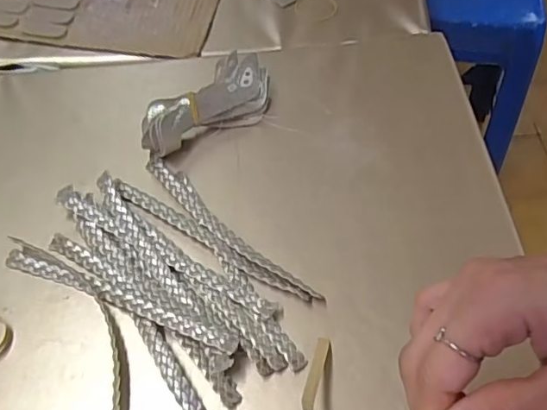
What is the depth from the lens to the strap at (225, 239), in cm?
41.2
